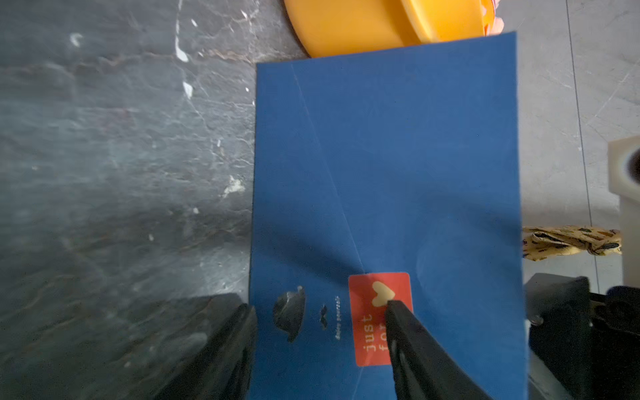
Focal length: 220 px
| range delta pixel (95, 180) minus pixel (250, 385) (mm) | -21 |
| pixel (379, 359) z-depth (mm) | 85 |
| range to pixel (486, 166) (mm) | 92 |
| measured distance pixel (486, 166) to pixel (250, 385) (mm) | 126 |
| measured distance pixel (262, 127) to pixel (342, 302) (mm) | 82 |
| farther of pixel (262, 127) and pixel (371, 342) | pixel (262, 127) |
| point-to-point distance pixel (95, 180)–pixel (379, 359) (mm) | 112 |
